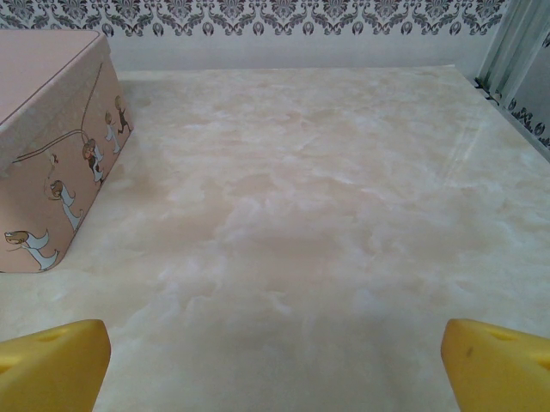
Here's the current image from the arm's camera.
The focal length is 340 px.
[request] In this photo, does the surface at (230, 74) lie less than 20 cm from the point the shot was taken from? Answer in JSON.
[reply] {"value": false}
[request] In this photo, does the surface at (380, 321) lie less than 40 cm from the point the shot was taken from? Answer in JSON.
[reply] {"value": true}
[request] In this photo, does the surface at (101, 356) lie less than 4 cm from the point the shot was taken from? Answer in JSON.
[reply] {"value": false}
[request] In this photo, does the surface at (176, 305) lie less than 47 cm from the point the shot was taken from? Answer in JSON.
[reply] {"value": true}
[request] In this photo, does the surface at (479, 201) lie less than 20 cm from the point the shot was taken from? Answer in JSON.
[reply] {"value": false}
